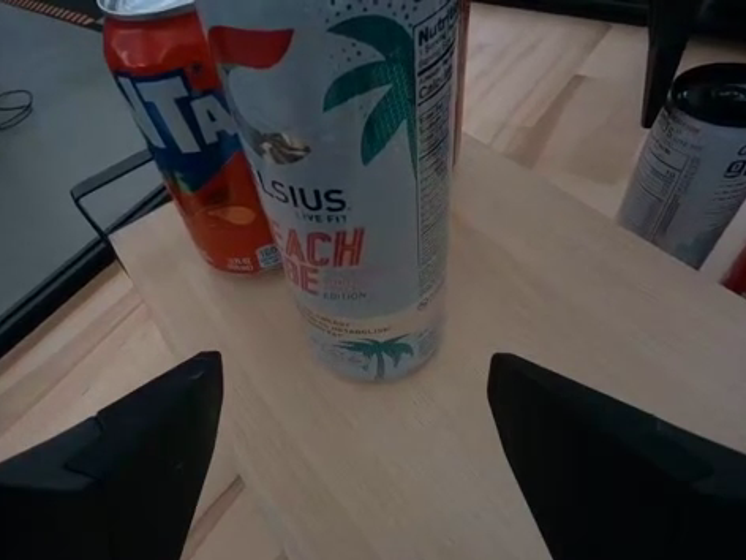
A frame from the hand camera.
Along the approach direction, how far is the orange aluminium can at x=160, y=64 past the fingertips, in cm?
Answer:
7.8 centimeters
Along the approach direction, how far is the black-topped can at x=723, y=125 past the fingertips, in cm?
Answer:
16.5 centimeters
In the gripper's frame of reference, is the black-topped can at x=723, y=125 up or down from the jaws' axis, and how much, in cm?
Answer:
4.6 centimeters up
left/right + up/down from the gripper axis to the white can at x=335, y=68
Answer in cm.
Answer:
0.6 centimeters left, then 6.2 centimeters up
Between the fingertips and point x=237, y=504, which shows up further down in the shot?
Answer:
Point x=237, y=504
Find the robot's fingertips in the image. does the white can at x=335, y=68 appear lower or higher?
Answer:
Higher
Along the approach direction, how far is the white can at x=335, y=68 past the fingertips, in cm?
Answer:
0.9 centimeters
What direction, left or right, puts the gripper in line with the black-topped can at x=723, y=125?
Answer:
Right
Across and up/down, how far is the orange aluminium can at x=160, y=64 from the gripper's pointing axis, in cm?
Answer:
5.8 centimeters left, then 6.7 centimeters up
